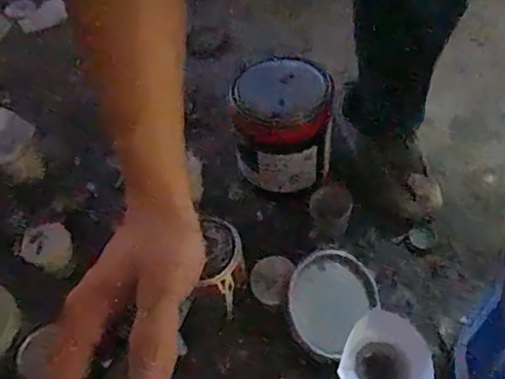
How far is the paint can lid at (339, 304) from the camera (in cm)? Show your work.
Opposite edges: (360, 261), (297, 342)
Physical size ~ 14.3 cm
Apparent size = sqrt((360 - 297)**2 + (342 - 261)**2) = 103 px
Focal length ~ 530 px
Distance = focal length * physical size / apparent size = 530 * 14.3 / 103 = 73.6 cm
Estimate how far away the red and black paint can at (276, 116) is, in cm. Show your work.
Opposite edges: (282, 56), (282, 193)
Physical size ~ 21.9 cm
Apparent size = 193 - 56 = 137 px
Distance = focal length * physical size / apparent size = 530 * 21.9 / 137 = 84.7 cm
